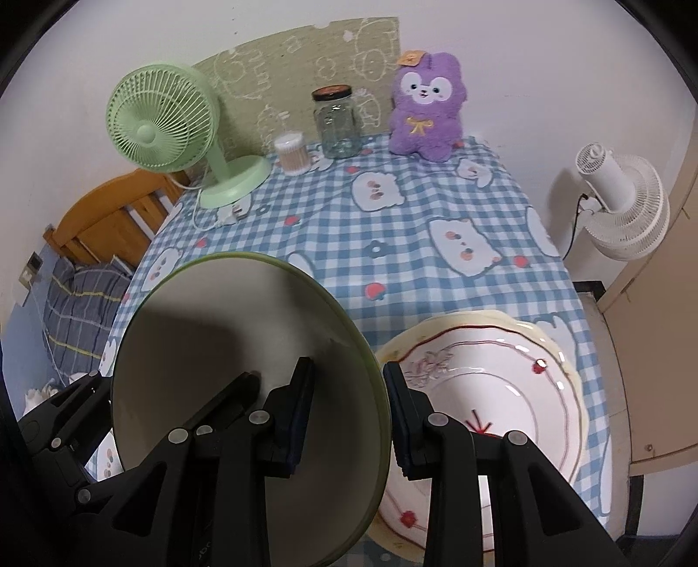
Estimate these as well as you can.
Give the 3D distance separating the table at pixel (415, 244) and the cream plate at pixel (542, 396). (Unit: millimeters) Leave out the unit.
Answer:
225
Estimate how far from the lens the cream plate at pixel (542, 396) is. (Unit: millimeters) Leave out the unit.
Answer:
166
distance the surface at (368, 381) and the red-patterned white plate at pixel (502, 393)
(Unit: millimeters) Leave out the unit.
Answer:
167
